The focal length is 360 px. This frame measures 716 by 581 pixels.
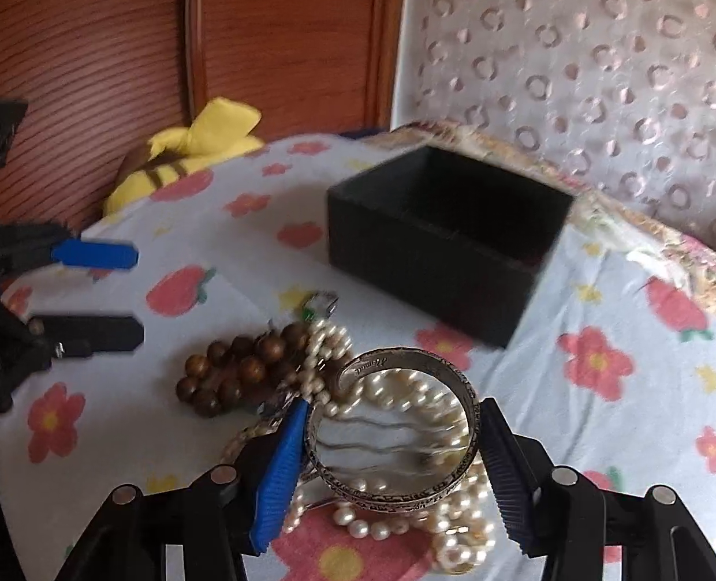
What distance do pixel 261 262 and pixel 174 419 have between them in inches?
4.95

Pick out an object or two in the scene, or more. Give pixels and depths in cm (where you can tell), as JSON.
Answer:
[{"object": "open black box", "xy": [442, 252], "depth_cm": 17.4}, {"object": "engraved silver bangle", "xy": [395, 491]}]

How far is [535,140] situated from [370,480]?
2093mm

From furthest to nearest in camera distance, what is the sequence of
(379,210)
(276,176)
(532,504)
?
(276,176), (379,210), (532,504)

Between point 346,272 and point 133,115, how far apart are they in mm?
782

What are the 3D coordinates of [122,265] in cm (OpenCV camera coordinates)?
(-15.0, -1.9, 18.9)

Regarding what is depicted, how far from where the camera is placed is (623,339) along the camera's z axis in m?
0.191

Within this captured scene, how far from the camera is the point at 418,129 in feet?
4.117

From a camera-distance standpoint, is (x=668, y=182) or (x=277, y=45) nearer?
(x=277, y=45)

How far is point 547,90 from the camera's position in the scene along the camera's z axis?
4.956 feet

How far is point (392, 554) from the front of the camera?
109 millimetres

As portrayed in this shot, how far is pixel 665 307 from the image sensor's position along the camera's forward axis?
0.704ft

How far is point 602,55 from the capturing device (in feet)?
3.897

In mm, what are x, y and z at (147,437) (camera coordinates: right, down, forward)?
(-107, 70, 143)

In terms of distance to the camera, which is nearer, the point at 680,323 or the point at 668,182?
the point at 680,323

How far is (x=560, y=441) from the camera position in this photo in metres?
0.142

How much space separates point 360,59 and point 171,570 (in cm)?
135.8

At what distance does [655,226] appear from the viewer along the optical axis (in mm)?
894
